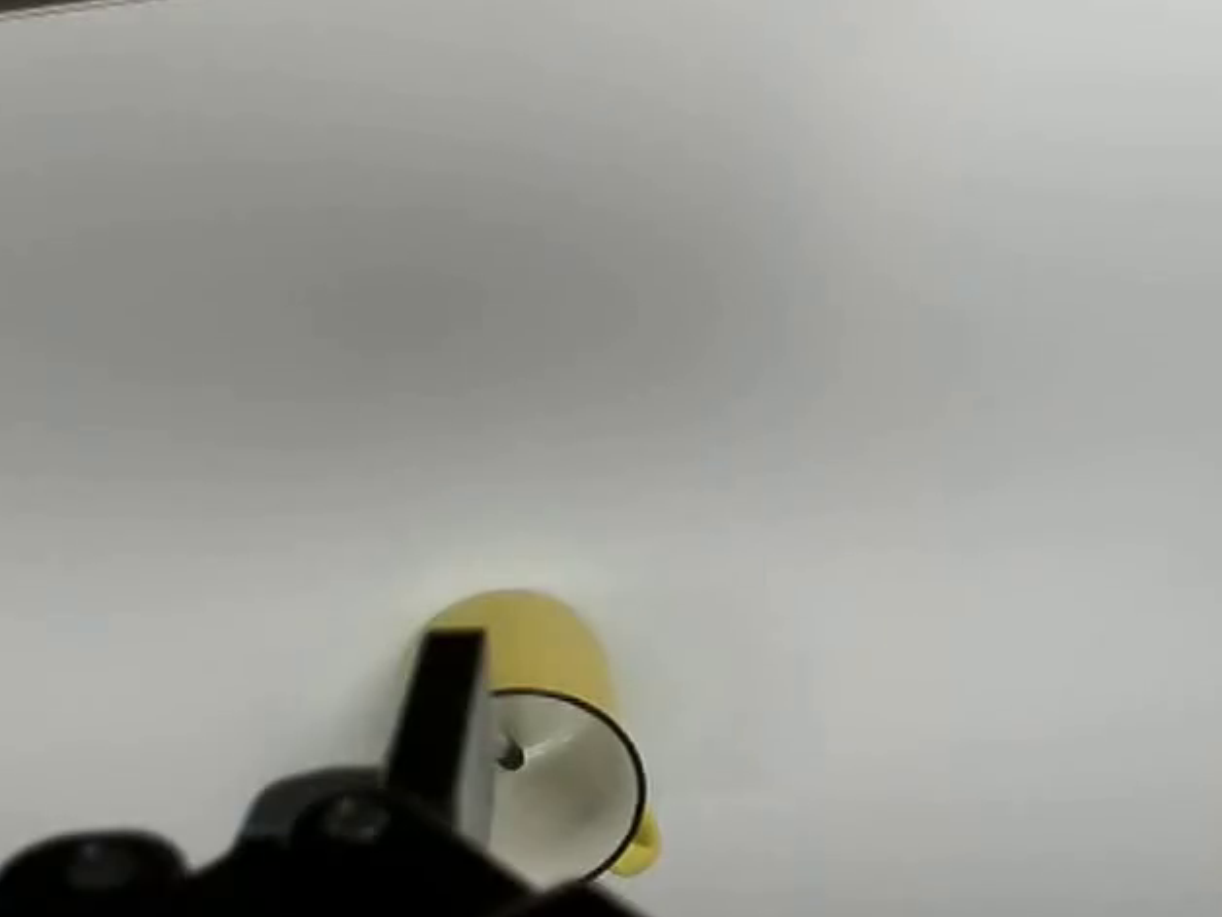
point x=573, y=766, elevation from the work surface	1.2 inches.
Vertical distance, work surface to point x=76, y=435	0.0 inches.
